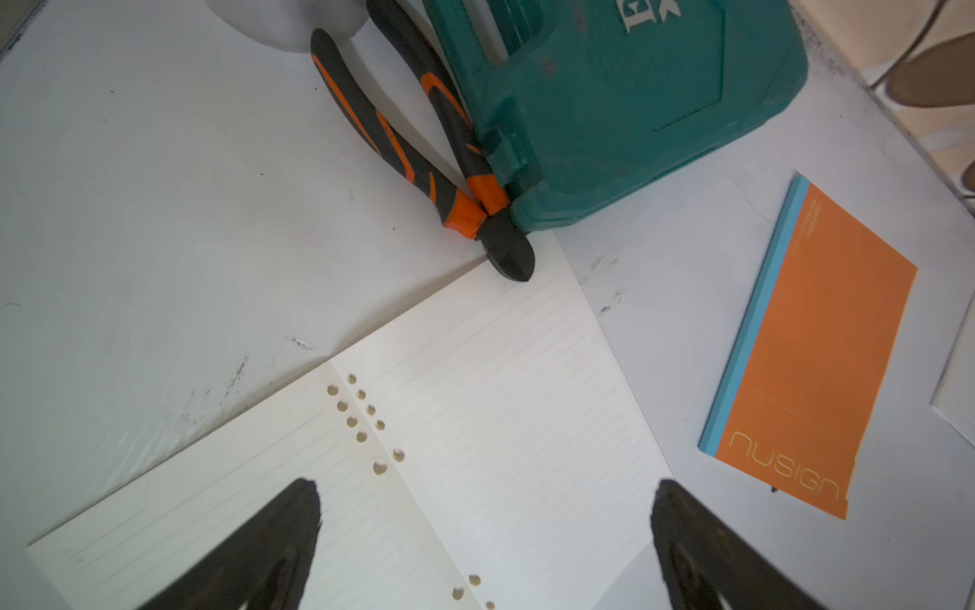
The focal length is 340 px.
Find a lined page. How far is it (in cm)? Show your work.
Pixel: (499, 397)
Edge pixels: (438, 292), (611, 583)
Size in pixels = sqrt((611 - 438)^2 + (583 - 292)^2) = 339 px
True size ≈ 21.3 cm
Depth = focal length * true size / size in pixels = 340 * 21.3 / 339 = 21.4 cm
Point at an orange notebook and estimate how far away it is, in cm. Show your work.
Pixel: (814, 344)
Edge pixels: (770, 485), (861, 223)
Size in pixels = sqrt((861 - 770)^2 + (485 - 223)^2) = 277 px
True size ≈ 21.4 cm
Depth = focal length * true size / size in pixels = 340 * 21.4 / 277 = 26.3 cm
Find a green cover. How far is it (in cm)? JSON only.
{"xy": [624, 85], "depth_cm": 16.5}
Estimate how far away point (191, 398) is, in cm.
17.0
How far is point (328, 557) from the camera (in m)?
0.186
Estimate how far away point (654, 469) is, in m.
0.234
